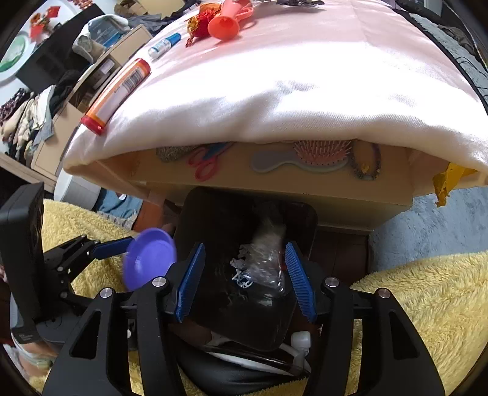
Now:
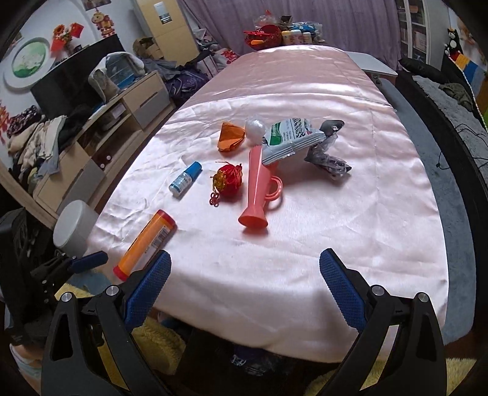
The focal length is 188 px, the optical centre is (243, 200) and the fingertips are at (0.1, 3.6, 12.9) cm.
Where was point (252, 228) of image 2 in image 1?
[225, 40]
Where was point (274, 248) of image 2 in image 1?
[246, 40]
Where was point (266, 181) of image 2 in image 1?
[237, 8]
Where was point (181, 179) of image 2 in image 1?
[160, 43]
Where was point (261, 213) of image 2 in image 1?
[231, 19]
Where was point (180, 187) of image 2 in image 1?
[159, 48]
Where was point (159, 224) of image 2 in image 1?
[134, 66]
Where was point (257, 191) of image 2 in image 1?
[228, 11]
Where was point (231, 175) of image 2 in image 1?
[204, 15]
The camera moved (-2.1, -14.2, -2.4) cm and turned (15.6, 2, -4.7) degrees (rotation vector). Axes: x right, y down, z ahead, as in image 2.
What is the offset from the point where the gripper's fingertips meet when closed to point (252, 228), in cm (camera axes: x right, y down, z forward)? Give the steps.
In image 1: (225, 40)
Lens distortion: too large to triangulate
Depth: about 19.0 cm
Right of the camera = (x - centre x) * depth / focal length = (252 - 243) * 19.0 / 188 = 0.9 cm
Down from the camera = (y - centre y) * depth / focal length = (228 - 200) * 19.0 / 188 = 2.8 cm
From the fingertips = (right, down, depth) - fingertips = (0.9, 2.8, 19.0) - (0.1, 3.6, 12.9) = (0.8, -0.8, 6.1) cm
Would closing now pinch that exact spot? no
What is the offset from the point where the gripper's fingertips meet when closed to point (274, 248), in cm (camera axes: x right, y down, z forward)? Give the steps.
In image 1: (246, 40)
Lens distortion: too large to triangulate
Depth: about 17.0 cm
Right of the camera = (x - centre x) * depth / focal length = (274 - 243) * 17.0 / 188 = 2.8 cm
Down from the camera = (y - centre y) * depth / focal length = (248 - 200) * 17.0 / 188 = 4.3 cm
From the fingertips = (right, down, depth) - fingertips = (2.8, 4.3, 17.0) - (0.1, 3.6, 12.9) = (2.7, 0.7, 4.1) cm
Would closing now pinch that exact spot? no
